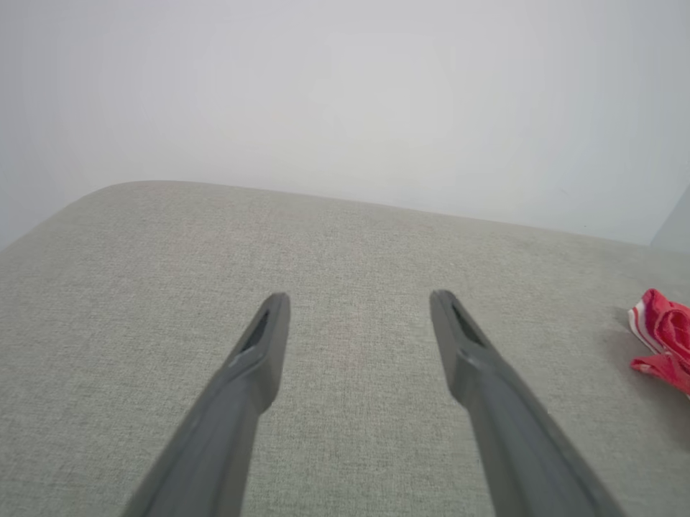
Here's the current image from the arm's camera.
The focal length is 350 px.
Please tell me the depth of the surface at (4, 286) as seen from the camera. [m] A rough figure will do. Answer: 0.30 m
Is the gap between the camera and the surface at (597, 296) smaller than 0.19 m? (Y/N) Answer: N
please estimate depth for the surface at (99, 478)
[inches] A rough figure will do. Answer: 7 in
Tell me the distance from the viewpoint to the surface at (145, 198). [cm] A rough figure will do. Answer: 46 cm
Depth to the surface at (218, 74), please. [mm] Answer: 560 mm
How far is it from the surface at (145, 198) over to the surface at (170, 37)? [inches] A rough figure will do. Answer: 11 in
